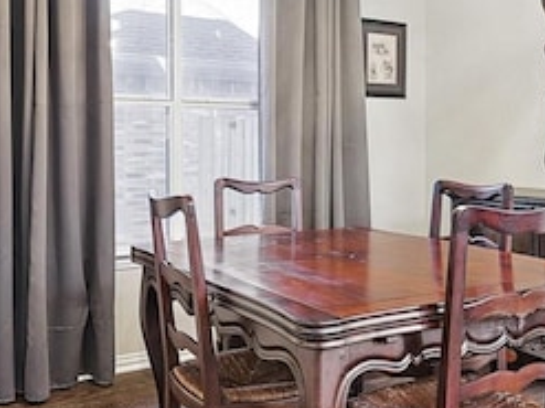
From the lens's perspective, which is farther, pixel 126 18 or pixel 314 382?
pixel 126 18

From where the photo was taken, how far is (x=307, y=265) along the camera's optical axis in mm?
2198

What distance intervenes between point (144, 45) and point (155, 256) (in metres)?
1.79

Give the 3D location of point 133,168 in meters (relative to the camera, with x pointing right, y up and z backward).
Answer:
(-0.68, 0.19, -3.67)

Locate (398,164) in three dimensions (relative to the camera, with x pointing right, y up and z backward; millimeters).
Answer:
(779, 250, -4426)

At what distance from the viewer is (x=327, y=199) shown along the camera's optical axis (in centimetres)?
390

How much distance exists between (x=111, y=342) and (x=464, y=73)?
2.41 metres

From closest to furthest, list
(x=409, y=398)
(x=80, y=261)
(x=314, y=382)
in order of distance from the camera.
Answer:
(x=314, y=382), (x=409, y=398), (x=80, y=261)

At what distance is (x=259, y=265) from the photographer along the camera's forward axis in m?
2.21

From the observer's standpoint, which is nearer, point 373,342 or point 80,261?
point 373,342

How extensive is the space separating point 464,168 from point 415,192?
0.44 metres

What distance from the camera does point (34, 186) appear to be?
3179mm

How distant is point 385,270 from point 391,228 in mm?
2356

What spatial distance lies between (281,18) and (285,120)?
536 mm

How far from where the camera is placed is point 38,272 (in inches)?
126

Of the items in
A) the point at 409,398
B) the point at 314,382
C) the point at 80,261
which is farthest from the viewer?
the point at 80,261

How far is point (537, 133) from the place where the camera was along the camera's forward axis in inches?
145

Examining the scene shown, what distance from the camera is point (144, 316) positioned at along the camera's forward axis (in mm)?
2497

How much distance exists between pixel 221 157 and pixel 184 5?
32.3 inches

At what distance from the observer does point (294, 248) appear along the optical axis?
8.32 ft

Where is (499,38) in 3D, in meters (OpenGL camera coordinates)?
(1.26, 0.92, -3.88)

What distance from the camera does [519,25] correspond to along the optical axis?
12.3 ft
